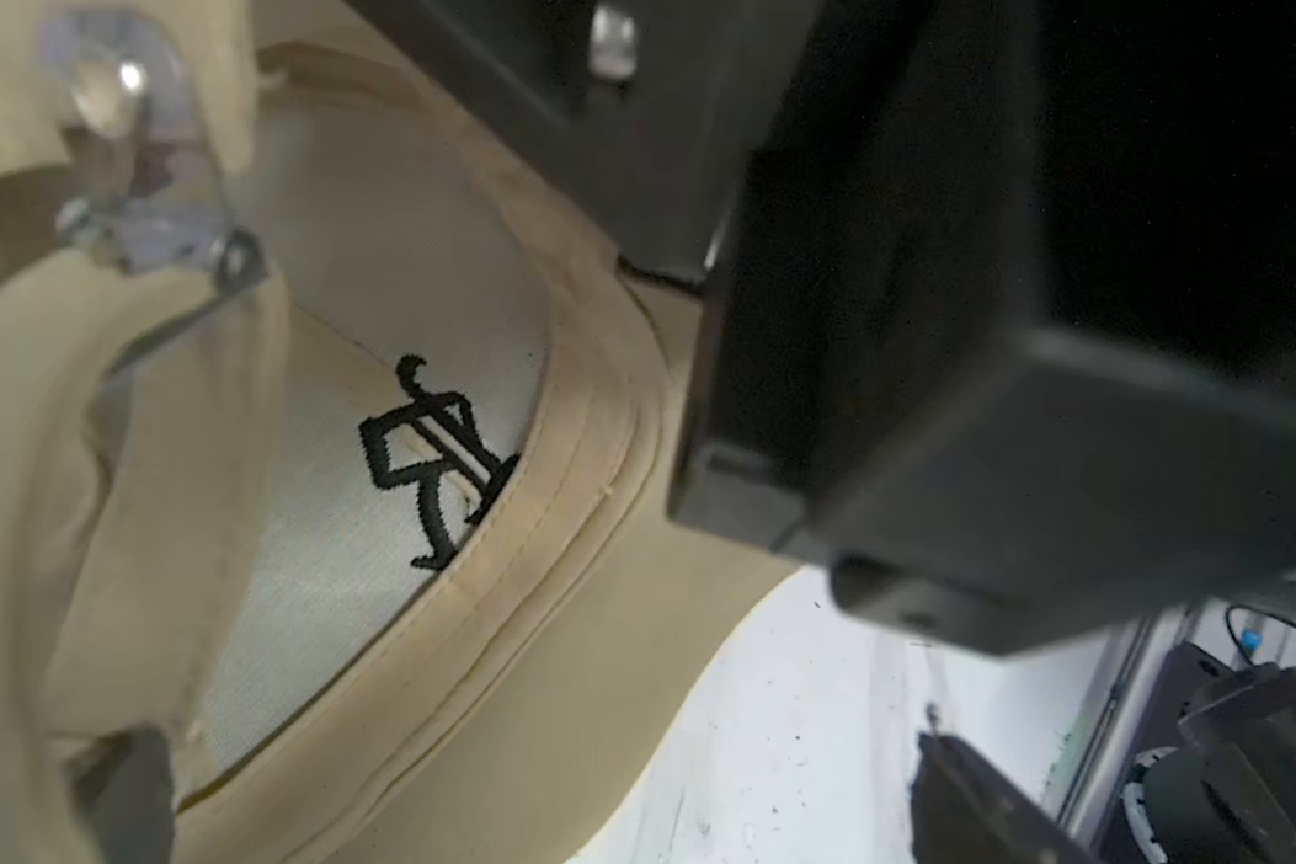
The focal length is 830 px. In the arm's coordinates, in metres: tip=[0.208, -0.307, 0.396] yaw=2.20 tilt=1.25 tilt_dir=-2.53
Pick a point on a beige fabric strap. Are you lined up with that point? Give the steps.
Beige fabric strap: at (8, 841)
Going straight down, the gripper lands: below the picture
Offset right in the picture: about -0.041 m
Offset up in the picture: about -0.014 m (measured parallel to the ground, though from here the point appears above the landing spot)
Picture right, in the arm's axes = (cos(yaw), sin(yaw)) = (cos(2.20), sin(2.20)) = (-0.589, 0.808)
Picture up, in the arm's axes = (-sin(yaw), cos(yaw)) = (-0.808, -0.589)
Move = offset right * picture right + offset up * picture up = -0.041 * (-0.589, 0.808) + (-0.014) * (-0.808, -0.589) = (0.035, -0.025) m
New position = tip + move = (0.208, -0.307) + (0.035, -0.025) = (0.243, -0.332) m
Length of the move = sqrt(0.035^2 + (-0.025)^2) = 0.043 m
Lined up (within 0.02 m)? 0.043 >= 0.02, so no
